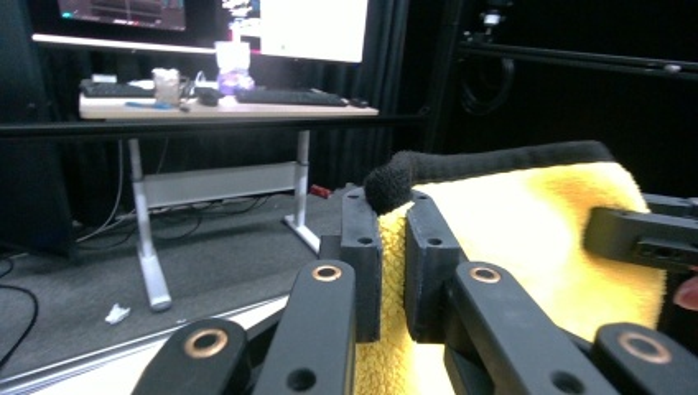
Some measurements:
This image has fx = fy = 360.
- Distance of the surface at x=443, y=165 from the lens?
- The depth is 144 millimeters.
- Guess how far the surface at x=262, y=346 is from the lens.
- It's about 66 millimeters away.
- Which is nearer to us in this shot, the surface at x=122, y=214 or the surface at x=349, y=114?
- The surface at x=349, y=114.
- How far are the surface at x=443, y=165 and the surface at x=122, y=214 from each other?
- Estimated: 1973 millimeters.
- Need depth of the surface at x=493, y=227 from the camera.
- Looks like 149 millimeters.
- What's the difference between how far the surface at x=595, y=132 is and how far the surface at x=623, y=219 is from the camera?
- 941 millimeters, approximately.
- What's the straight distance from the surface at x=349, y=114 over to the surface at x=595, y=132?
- About 793 millimeters apart.
